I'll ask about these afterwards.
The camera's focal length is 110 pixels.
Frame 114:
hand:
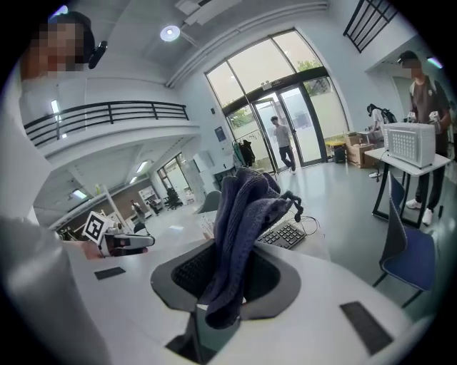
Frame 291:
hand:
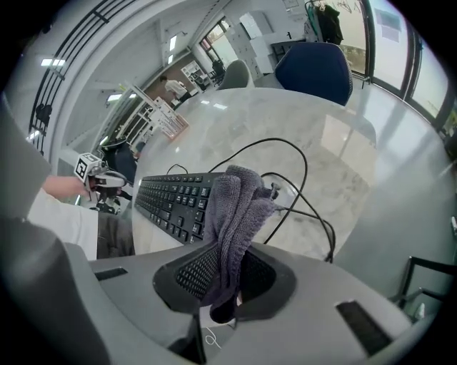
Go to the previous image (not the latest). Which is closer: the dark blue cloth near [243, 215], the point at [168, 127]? the dark blue cloth near [243, 215]
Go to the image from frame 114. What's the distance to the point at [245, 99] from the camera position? 2.81 m
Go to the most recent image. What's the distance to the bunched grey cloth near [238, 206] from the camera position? 0.10 m
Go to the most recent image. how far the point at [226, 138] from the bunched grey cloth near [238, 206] 0.19 m
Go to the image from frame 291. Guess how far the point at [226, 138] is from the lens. 0.24 m
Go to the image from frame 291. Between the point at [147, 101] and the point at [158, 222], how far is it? 2.49 m
